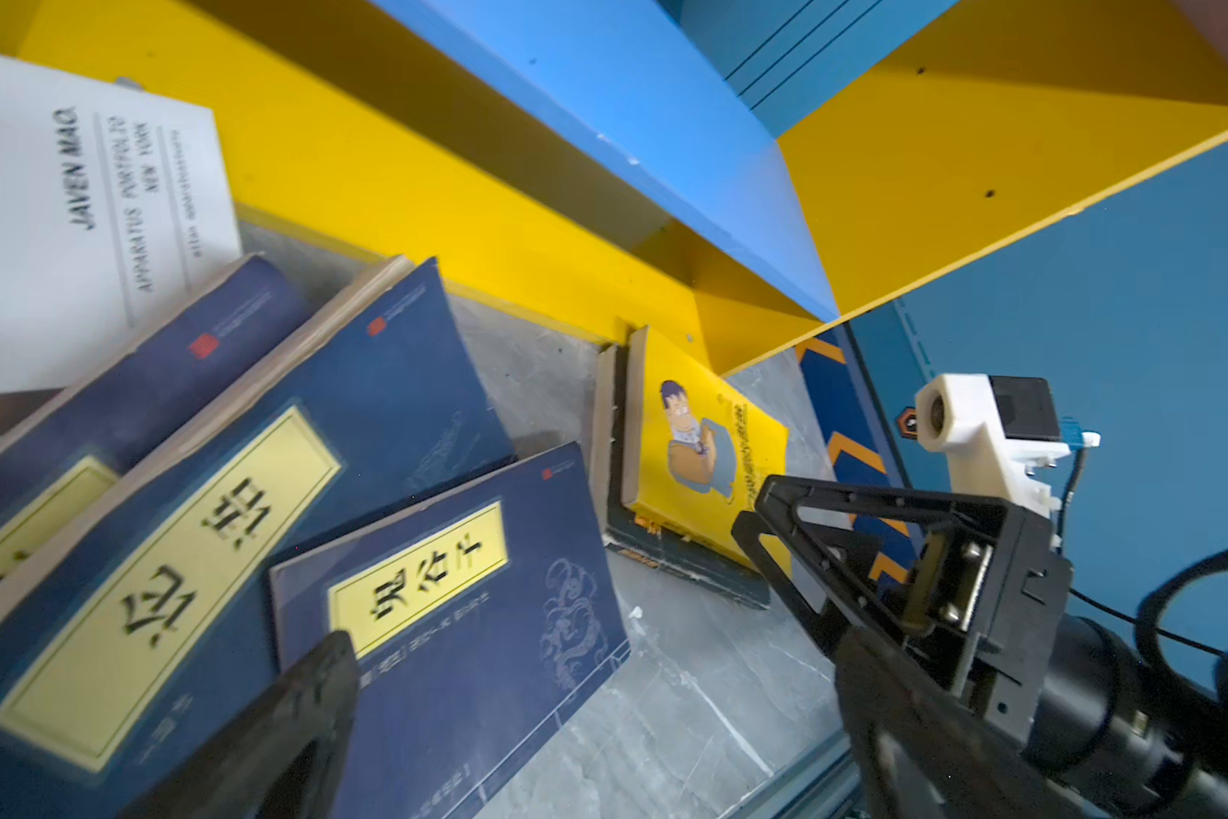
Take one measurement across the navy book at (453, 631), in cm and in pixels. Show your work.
True span ≈ 13.0 cm
Edges: (416, 507), (501, 786)
Span in the image = √((501 - 416)² + (786 - 507)²) = 292 px
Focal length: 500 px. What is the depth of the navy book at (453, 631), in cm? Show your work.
Depth = focal length · true span / span in the image = 500 · 13.0 / 292 = 22.3 cm
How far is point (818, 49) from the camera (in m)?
0.663
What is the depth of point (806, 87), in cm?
71.2
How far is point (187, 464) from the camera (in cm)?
14.1
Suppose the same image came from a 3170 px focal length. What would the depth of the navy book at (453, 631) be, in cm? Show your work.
Depth = focal length · true span / span in the image = 3170 · 13.0 / 292 = 141.1 cm
